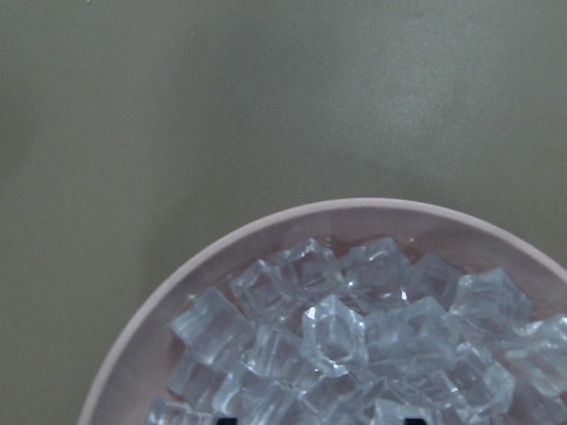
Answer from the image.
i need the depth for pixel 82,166 Roughly 9.6 inches.
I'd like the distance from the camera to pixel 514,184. It's about 9.6 inches away.
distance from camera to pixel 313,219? 5.9 inches or so.
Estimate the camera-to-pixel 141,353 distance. I'd say 6.0 inches.
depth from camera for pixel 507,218 About 9.5 inches from the camera.
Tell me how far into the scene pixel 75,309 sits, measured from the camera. About 9.2 inches from the camera.
